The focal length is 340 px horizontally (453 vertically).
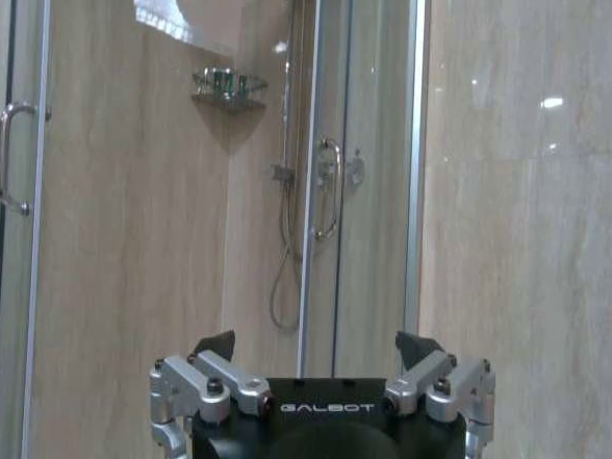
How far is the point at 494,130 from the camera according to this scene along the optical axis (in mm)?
874

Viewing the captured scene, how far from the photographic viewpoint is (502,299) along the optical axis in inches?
33.40

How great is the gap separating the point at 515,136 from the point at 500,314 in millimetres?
333

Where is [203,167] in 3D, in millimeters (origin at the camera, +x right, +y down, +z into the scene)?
(-433, -200, 1423)

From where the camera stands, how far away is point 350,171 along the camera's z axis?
1.097m

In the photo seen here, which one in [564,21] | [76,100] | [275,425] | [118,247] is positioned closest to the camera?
[275,425]

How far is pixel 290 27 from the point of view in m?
1.296

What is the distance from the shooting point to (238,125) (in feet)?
4.882

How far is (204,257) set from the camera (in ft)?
4.703

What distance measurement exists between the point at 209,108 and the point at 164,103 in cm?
20.1

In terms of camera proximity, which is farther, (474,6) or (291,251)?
(291,251)

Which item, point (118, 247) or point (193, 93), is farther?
point (193, 93)

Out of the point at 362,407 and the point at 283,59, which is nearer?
the point at 362,407

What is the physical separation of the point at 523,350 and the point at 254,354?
2.982 feet

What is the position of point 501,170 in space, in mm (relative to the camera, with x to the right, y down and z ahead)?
(492, -113, 861)

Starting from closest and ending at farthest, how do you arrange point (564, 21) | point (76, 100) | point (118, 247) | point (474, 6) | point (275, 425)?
point (275, 425) < point (564, 21) < point (474, 6) < point (76, 100) < point (118, 247)

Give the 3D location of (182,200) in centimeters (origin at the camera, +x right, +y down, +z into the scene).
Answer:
(-49.6, -9.0, 135.3)

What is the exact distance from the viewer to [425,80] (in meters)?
0.928

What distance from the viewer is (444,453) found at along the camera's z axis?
0.116m

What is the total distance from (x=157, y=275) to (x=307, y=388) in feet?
4.203

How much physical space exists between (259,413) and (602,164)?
0.923 m

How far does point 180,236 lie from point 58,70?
0.571 metres

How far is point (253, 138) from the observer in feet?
4.701
